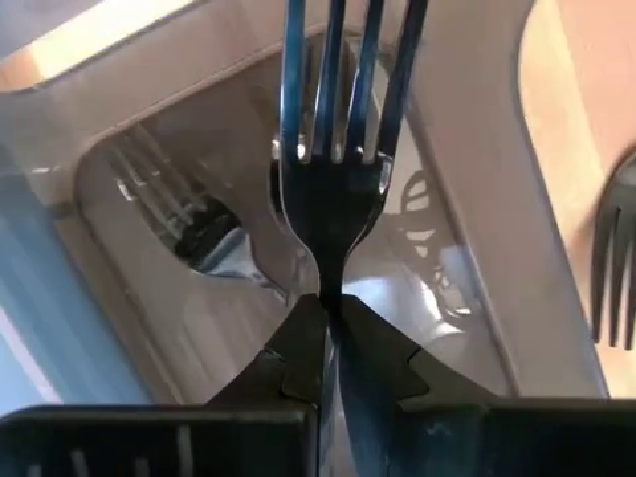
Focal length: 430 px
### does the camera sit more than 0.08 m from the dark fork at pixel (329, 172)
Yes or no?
yes

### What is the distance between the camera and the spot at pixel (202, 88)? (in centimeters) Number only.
13.1

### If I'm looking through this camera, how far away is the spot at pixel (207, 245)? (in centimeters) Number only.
14.3

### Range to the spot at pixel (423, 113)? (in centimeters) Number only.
13.6

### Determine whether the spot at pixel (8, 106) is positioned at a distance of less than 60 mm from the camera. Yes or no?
no

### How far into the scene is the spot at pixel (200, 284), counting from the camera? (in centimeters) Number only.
14.9

